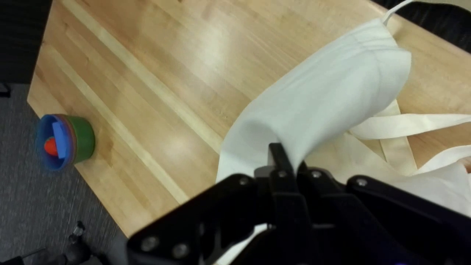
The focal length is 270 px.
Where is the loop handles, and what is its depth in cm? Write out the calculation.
Position in the image: (415, 125)
Edges: (409, 113), (411, 135)
Size in the image = sqrt((411 - 409)^2 + (135 - 113)^2) = 22 px
Physical size ≈ 2.4 cm
Distance from the camera = focal length * physical size / size in the image = 270 * 2.4 / 22 = 29.5 cm
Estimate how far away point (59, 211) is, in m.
2.657
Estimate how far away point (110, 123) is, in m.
0.576
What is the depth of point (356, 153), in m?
0.306
